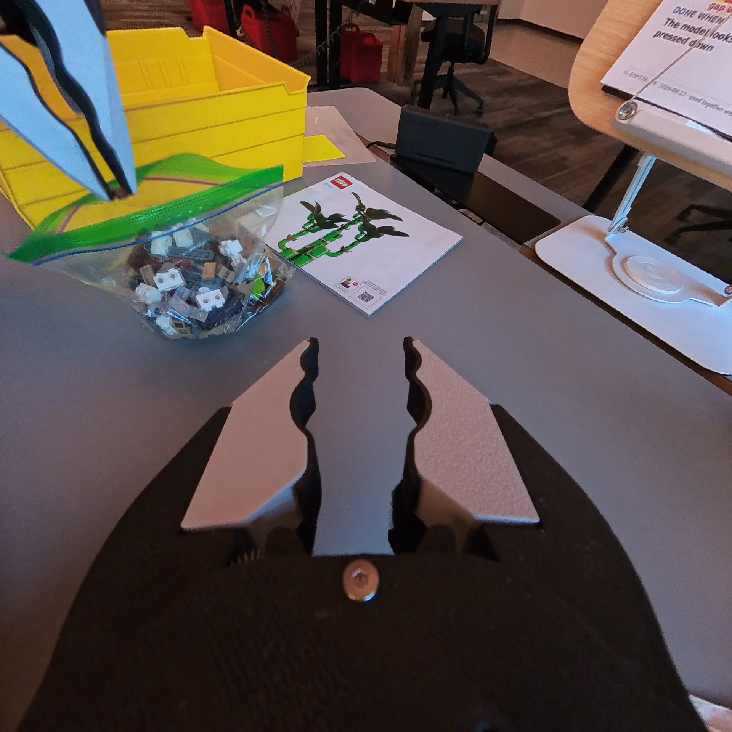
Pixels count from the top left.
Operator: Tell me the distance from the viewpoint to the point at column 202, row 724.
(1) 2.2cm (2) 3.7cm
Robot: 2
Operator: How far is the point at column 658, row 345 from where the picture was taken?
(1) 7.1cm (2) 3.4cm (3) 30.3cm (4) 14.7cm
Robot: 3
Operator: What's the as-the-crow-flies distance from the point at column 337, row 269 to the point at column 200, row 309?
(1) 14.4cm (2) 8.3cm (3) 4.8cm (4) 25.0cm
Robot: 1
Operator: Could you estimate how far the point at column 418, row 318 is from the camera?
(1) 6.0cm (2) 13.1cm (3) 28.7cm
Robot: 3
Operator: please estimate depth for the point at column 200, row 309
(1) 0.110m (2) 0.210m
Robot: 2
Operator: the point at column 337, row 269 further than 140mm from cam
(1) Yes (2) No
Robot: 1
